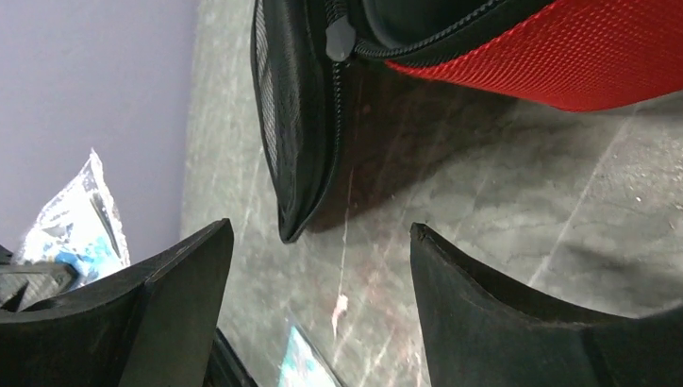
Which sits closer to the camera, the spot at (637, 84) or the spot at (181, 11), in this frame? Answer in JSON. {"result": "spot at (637, 84)"}
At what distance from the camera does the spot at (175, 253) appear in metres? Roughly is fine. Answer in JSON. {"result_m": 0.11}
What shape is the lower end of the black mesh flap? tapered to a narrow tip
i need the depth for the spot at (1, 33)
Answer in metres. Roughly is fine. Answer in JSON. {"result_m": 0.56}
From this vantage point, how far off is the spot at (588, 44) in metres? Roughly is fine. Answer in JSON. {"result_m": 0.09}
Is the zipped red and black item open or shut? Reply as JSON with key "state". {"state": "open"}
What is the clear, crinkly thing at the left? a plastic packet
